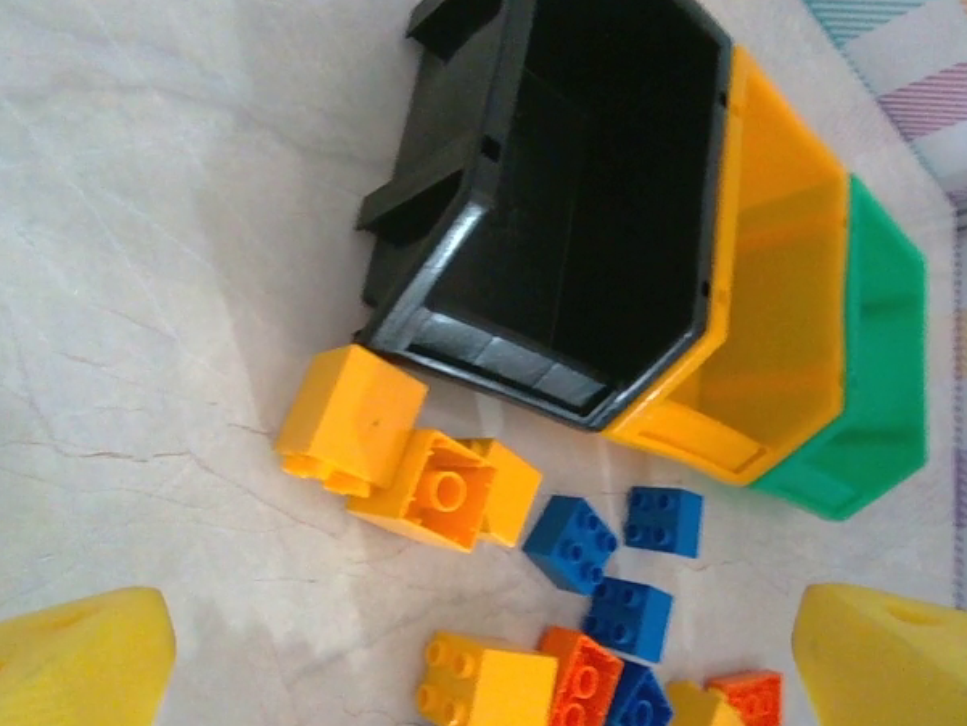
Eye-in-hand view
Along the tool axis, the yellow brick located at (488, 691) sits beyond the tool tip by 8.6 centimetres.
The distance between the lens and the blue brick located at (570, 543) is 26.9 centimetres.
The arm's lateral step to align the jaws with the yellow brick located at (488, 691) is 0.4 centimetres right.
For the tool tip to get to the black bin located at (541, 221), move it 3.1 centimetres right, 0.8 centimetres up and 23.7 centimetres forward.
From the end effector fingertips to the yellow-orange bin located at (755, 387) it is 29.7 centimetres.
